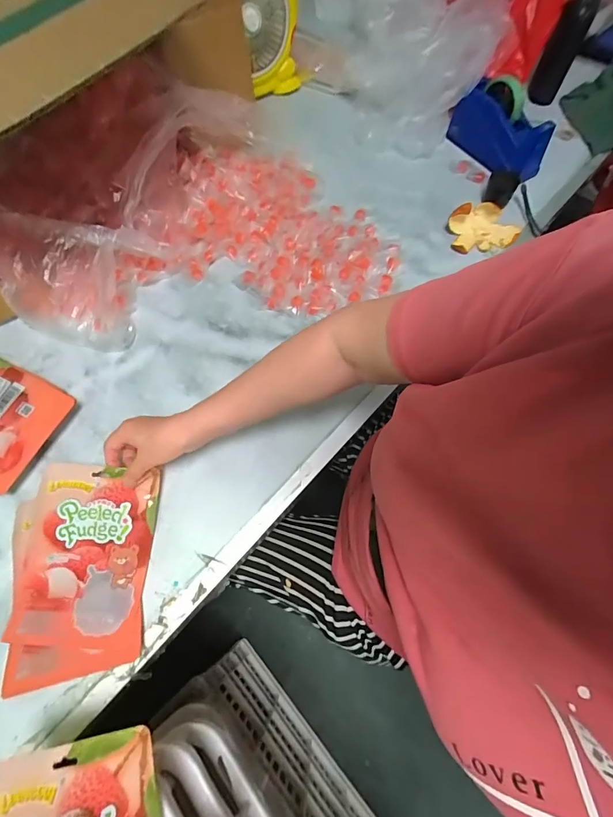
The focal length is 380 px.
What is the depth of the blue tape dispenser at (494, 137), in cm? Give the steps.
Edge pixels: (454, 107), (541, 163)
Real size ≈ 20.4 cm
Apparent size = √((541 - 454)² + (163 - 107)²) = 103 px
Distance from the camera = focal length · real size / apparent size = 380 · 20.4 / 103 = 75.3 cm
